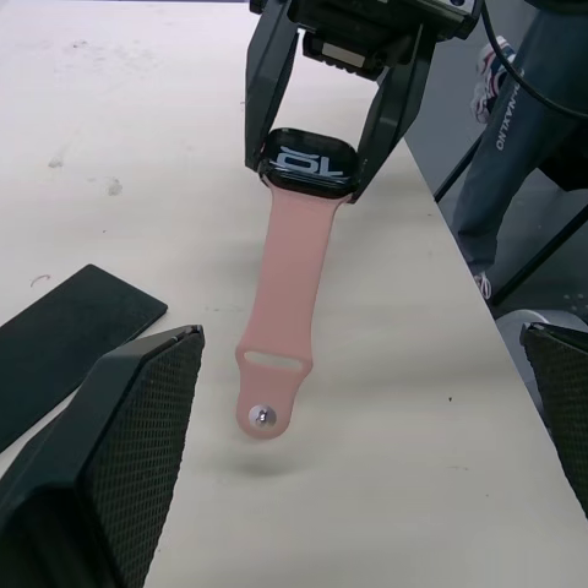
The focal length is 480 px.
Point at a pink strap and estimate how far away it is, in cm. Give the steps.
Pixel: (277, 331)
Edge pixels: (260, 438), (307, 196)
Apparent span = sqrt((307 - 260)**2 + (438 - 196)**2) = 247 px
True span ~ 9.4 cm
Distance = focal length * true span / apparent span = 480 * 9.4 / 247 = 18.3 cm
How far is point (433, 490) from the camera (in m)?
0.188
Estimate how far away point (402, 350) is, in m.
0.237
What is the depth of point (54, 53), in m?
0.431
